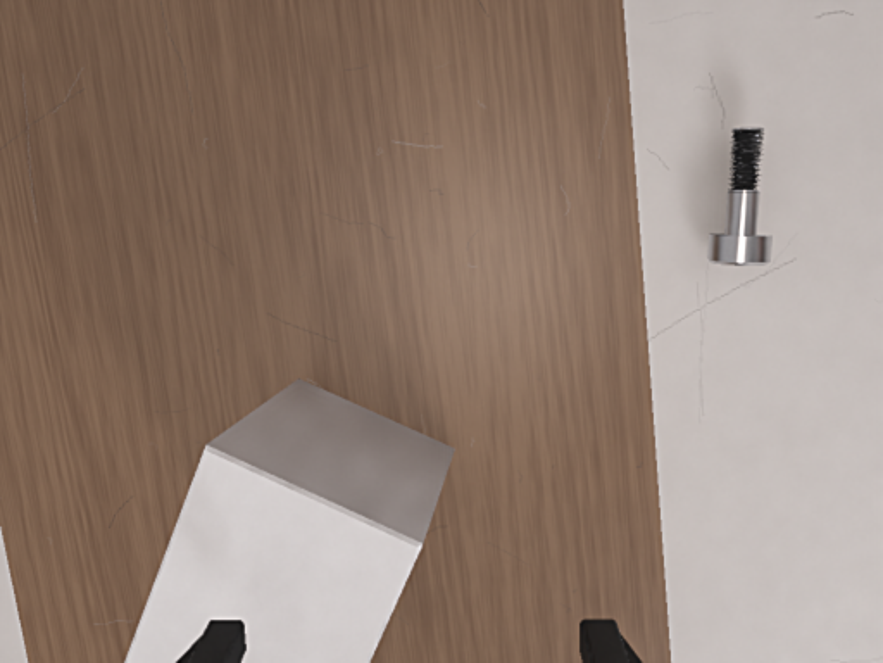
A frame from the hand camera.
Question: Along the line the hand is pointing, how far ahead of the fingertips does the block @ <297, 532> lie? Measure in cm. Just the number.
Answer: 0.9

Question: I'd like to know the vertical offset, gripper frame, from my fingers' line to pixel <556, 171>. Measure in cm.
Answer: 8.9 up

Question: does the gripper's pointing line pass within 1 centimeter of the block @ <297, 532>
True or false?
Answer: False

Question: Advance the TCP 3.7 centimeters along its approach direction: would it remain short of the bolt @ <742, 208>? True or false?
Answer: True

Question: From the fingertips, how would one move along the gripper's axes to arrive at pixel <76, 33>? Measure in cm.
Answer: 9.8 left; 12.6 up; 9.0 forward

